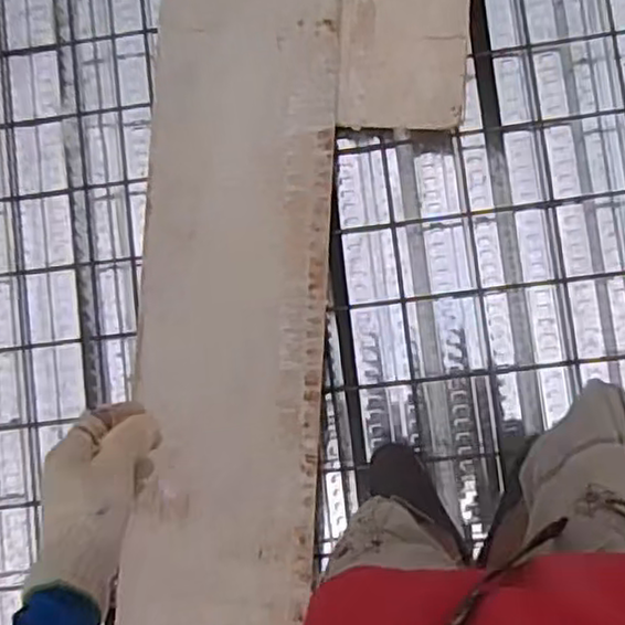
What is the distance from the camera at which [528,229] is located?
1361 millimetres

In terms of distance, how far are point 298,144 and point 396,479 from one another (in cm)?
64.8

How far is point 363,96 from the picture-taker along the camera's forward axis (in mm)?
1391

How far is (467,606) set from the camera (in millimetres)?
580

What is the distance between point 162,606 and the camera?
4.644 feet

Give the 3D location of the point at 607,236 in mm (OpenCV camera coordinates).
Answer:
(570, -148, 1420)

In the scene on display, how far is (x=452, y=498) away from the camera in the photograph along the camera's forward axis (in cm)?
140.7

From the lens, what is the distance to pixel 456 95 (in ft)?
4.49

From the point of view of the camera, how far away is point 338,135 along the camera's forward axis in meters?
1.40

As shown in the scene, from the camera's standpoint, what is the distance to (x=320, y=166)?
1377mm

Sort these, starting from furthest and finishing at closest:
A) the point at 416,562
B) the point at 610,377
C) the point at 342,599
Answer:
the point at 610,377 > the point at 416,562 > the point at 342,599

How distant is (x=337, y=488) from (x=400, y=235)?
495 mm

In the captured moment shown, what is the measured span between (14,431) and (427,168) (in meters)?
0.98

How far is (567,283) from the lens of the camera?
1.37m

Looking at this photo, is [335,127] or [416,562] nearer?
[416,562]

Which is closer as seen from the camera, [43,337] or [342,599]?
[342,599]

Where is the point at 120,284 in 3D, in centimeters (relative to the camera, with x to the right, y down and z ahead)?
(-38.9, -6.1, 155.6)

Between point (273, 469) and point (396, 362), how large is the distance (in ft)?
0.97

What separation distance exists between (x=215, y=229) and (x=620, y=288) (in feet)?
2.52

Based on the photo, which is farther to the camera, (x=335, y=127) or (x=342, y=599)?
(x=335, y=127)

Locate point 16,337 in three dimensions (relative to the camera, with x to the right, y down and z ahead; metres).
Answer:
(-0.586, 0.045, 1.526)

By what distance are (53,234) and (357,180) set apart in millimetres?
607

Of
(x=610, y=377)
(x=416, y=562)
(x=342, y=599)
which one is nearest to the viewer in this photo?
(x=342, y=599)
